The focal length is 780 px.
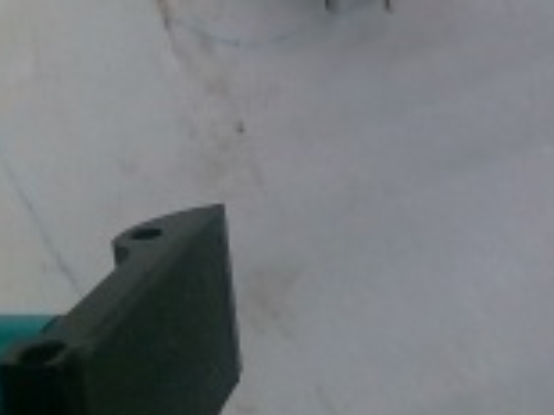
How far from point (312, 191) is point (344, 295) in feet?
0.090

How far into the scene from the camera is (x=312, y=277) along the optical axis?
0.200 metres

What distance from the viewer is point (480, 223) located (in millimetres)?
185

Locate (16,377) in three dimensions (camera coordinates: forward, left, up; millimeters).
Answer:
(75, 23, -15)

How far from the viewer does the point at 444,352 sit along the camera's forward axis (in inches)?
7.63

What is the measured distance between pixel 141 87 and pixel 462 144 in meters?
0.080

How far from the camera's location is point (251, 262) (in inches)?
8.02

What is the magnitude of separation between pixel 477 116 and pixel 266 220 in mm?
59

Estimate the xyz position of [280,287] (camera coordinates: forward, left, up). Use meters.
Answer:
(0.203, -0.002, -0.021)

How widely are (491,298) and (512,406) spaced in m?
0.030

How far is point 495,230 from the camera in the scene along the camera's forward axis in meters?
0.185

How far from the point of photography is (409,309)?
0.194 m

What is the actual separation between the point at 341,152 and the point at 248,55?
0.104ft

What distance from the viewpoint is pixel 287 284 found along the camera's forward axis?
202 mm

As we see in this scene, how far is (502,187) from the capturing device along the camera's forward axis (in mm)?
182

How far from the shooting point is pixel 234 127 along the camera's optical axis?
198 millimetres

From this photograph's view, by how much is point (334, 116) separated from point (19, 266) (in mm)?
93

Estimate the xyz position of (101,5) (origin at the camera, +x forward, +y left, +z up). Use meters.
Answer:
(0.202, 0.040, 0.048)
